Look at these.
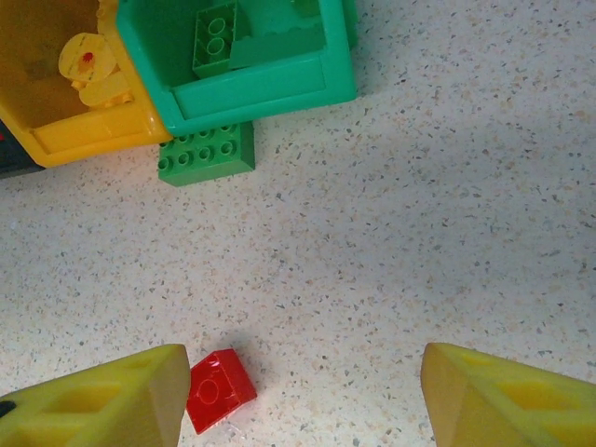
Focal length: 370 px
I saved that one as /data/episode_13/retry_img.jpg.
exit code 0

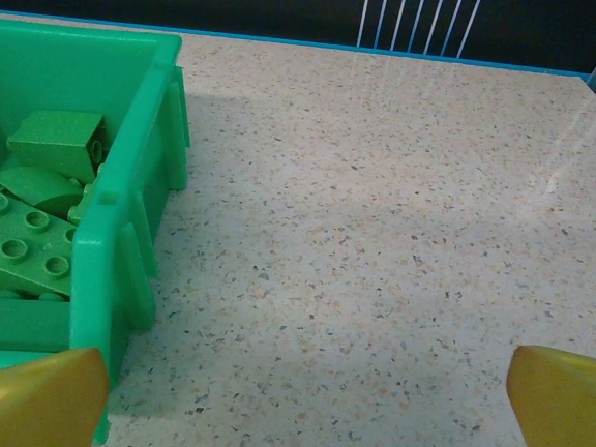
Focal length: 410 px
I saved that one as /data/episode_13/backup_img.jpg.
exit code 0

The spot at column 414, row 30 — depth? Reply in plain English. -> The camera sees the spot at column 414, row 30 at a depth of 41.8 cm.
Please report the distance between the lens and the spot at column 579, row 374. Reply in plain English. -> Relative to the camera, the spot at column 579, row 374 sits at a depth of 7.4 cm.
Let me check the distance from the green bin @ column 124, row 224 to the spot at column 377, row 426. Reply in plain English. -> In the real scene, the green bin @ column 124, row 224 and the spot at column 377, row 426 are separated by 12.3 cm, point to point.
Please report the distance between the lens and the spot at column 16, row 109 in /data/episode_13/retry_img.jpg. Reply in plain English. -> Seen from the camera, the spot at column 16, row 109 in /data/episode_13/retry_img.jpg lies at a depth of 25.5 cm.
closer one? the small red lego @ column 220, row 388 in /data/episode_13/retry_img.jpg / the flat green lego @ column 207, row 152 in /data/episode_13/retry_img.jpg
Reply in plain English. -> From the camera's viewpoint, the closer of the small red lego @ column 220, row 388 in /data/episode_13/retry_img.jpg and the flat green lego @ column 207, row 152 in /data/episode_13/retry_img.jpg is the small red lego.
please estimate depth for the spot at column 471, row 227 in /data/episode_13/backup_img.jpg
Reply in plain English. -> The camera's distance to the spot at column 471, row 227 in /data/episode_13/backup_img.jpg comes out to 24.4 cm.
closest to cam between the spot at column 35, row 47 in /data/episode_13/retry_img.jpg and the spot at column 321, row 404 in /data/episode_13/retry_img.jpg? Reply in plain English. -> For the spot at column 35, row 47 in /data/episode_13/retry_img.jpg versus the spot at column 321, row 404 in /data/episode_13/retry_img.jpg, closer to the camera is the spot at column 321, row 404 in /data/episode_13/retry_img.jpg.
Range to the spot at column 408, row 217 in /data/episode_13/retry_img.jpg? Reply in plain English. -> By my estimate, the spot at column 408, row 217 in /data/episode_13/retry_img.jpg is 20.1 cm from the camera.
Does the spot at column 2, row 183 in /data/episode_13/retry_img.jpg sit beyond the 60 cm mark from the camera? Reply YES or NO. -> NO
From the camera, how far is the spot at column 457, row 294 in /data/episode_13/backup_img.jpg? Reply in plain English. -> The spot at column 457, row 294 in /data/episode_13/backup_img.jpg appears at a camera distance of 20.9 cm.
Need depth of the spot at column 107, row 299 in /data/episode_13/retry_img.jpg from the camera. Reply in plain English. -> The spot at column 107, row 299 in /data/episode_13/retry_img.jpg appears at a camera distance of 26.3 cm.
